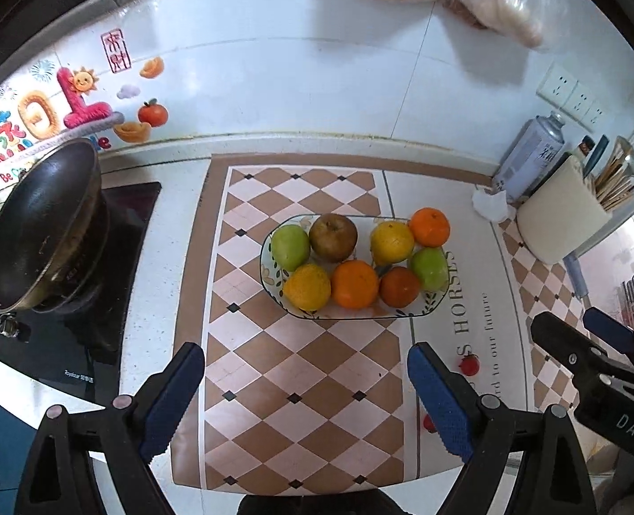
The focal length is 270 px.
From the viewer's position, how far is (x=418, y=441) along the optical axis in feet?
0.969

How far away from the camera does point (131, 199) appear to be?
42.8 cm

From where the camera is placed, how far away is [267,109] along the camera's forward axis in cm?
42.2

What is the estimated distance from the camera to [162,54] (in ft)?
0.934

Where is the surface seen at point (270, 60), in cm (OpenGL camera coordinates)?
(-6.7, 30.2, -33.5)

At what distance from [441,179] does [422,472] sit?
536mm

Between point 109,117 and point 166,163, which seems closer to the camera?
point 109,117

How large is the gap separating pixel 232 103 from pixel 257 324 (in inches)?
14.43

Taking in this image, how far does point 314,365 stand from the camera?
1.107 ft

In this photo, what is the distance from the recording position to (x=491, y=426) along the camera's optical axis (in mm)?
56

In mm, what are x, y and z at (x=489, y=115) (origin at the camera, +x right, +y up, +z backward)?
(344, 283, -408)

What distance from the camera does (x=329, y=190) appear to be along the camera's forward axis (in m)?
0.471

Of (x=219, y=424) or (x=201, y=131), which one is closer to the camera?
(x=219, y=424)

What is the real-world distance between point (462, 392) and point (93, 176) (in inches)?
16.68

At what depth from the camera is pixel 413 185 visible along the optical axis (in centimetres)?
49.9

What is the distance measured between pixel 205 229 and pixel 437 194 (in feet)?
1.429

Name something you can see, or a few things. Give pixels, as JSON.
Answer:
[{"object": "dark metal wok", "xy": [42, 232]}, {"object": "black glass cooktop", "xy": [58, 348]}]

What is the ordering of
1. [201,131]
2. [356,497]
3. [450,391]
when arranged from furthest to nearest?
[201,131]
[356,497]
[450,391]
